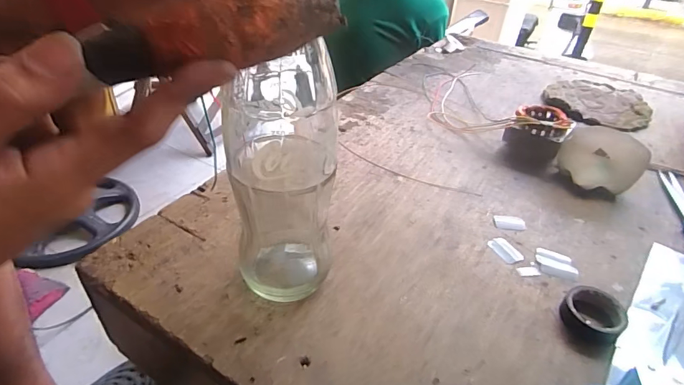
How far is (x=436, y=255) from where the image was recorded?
1.320 ft

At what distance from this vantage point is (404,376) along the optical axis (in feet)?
0.98

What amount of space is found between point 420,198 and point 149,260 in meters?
0.30

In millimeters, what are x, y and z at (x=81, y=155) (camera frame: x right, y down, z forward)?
(-106, -15, 164)

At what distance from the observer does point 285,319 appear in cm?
33.3

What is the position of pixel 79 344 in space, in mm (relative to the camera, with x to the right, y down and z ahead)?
(-647, 376, 999)

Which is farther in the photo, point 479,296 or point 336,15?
point 479,296

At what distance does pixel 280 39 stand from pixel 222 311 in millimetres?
234

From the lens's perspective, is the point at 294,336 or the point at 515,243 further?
the point at 515,243

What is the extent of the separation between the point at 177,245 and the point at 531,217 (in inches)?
14.93

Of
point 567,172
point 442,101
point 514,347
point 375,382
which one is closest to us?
point 375,382

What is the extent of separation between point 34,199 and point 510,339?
33.2cm

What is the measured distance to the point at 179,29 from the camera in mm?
173

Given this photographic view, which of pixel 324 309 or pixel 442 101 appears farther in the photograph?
pixel 442 101

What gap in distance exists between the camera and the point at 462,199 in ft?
1.57

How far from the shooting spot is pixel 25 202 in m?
0.16

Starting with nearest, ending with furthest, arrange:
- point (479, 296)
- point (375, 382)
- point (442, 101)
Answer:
point (375, 382) < point (479, 296) < point (442, 101)

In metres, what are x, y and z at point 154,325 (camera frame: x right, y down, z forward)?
(-0.150, 0.106, 0.324)

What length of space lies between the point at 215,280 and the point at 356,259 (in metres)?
0.13

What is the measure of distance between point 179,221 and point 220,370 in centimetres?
17.8

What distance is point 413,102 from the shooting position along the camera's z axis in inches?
27.35

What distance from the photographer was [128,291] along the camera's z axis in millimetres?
345

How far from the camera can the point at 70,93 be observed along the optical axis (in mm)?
159
